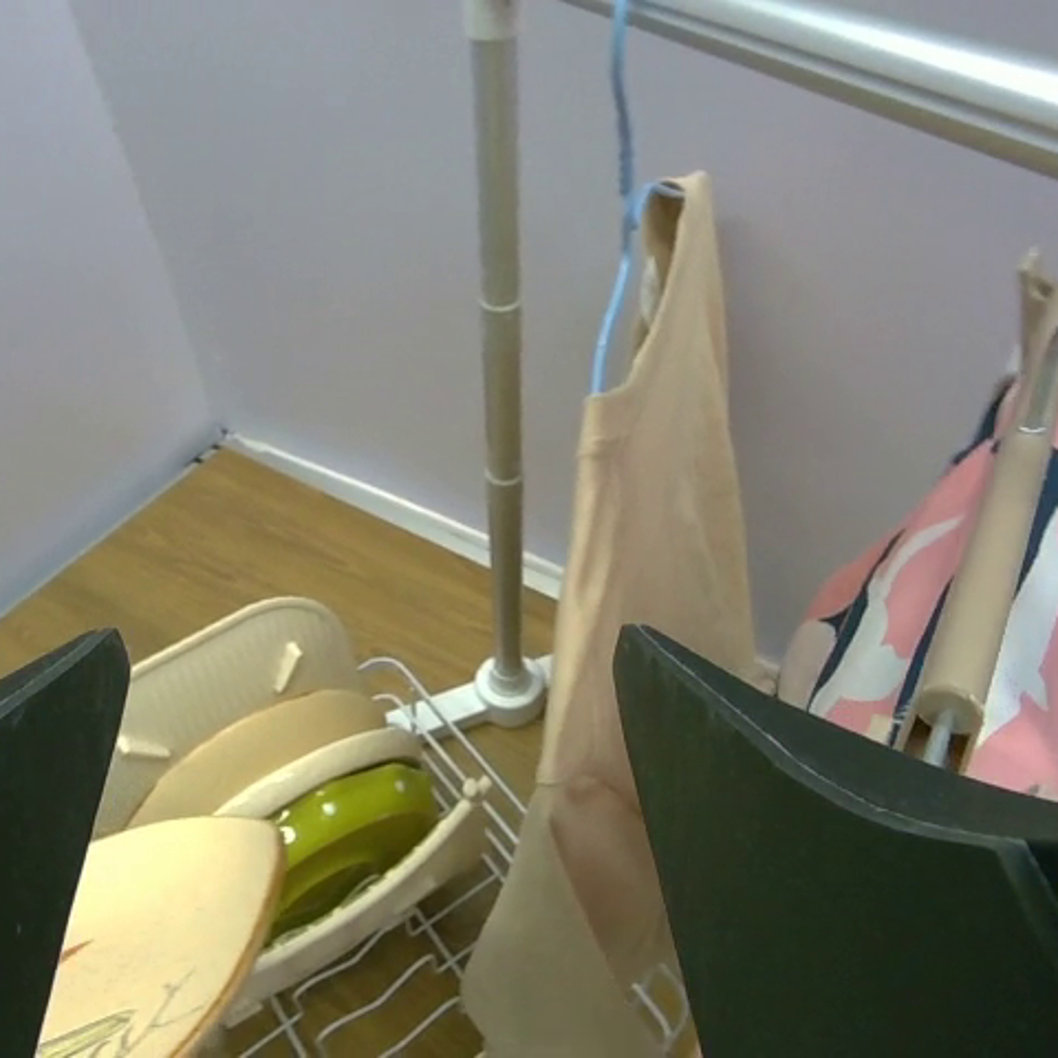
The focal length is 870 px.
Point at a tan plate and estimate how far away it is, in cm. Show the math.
Location: (278, 732)
Edges: (135, 813), (364, 695)
Size in pixels = sqrt((364 - 135)^2 + (813 - 695)^2) = 258 px
Physical size ≈ 15.5 cm
Distance = focal length * physical size / size in pixels = 870 * 15.5 / 258 = 52.3 cm
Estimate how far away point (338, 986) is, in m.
0.585
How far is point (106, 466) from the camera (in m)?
0.987
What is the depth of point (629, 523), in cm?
34.3
